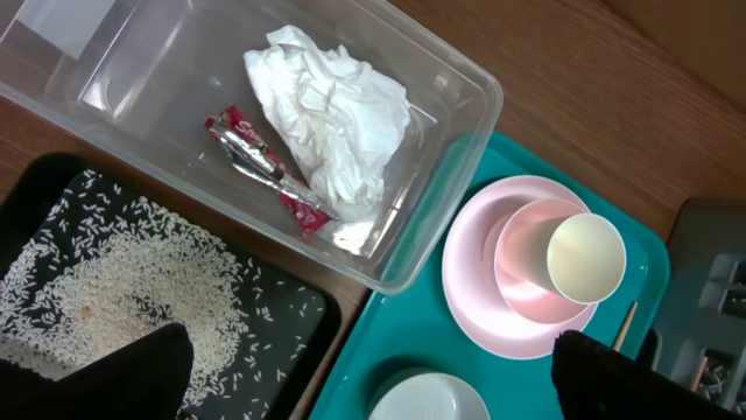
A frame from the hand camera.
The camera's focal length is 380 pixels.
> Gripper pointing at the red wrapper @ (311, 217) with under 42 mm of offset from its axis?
no
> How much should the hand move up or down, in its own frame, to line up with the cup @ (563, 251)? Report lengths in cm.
down 10.2 cm
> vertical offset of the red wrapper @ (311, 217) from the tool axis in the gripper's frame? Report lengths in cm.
down 8.4 cm
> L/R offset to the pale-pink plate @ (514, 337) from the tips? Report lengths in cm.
right 14.6 cm
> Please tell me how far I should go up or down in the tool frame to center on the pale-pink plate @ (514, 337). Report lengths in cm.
down 22.0 cm
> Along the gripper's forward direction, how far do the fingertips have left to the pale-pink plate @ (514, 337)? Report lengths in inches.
8.9 in
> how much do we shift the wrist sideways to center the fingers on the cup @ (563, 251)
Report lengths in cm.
right 16.3 cm
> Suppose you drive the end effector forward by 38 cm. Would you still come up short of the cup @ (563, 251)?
no
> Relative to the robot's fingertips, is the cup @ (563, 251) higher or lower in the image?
higher
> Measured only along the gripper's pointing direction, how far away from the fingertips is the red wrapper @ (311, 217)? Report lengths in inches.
9.2 in
